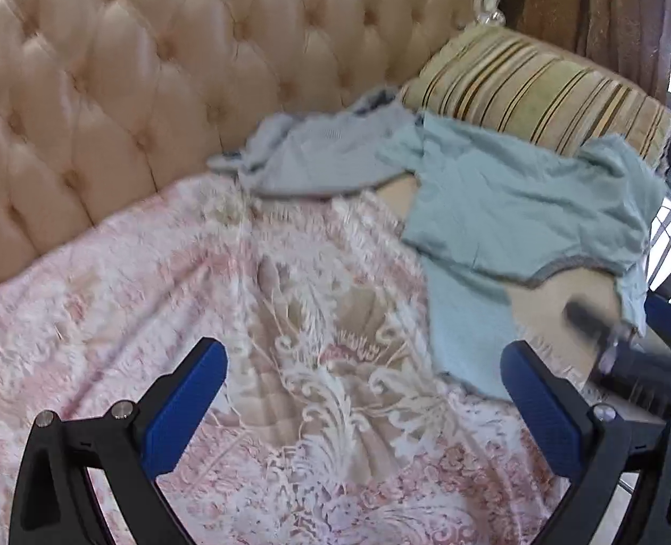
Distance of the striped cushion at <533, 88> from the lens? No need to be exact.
0.45 m
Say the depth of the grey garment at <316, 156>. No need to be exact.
0.50 m
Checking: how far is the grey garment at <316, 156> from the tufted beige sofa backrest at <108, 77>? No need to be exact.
0.37 m
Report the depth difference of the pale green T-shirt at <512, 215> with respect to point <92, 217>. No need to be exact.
-0.07 m
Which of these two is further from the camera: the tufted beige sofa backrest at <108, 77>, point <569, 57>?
Point <569, 57>
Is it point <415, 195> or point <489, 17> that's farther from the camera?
Point <489, 17>
